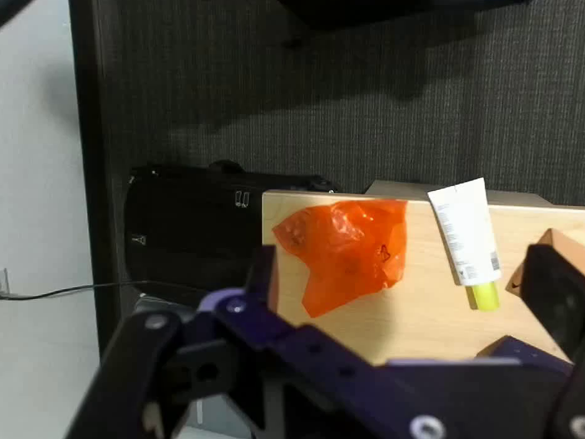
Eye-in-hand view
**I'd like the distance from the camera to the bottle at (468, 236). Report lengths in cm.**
roughly 42.9 centimetres

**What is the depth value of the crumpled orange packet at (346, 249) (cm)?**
roughly 46.4 centimetres

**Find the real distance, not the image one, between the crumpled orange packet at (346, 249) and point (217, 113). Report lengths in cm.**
roughly 93.5 centimetres

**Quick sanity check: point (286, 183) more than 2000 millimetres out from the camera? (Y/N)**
N

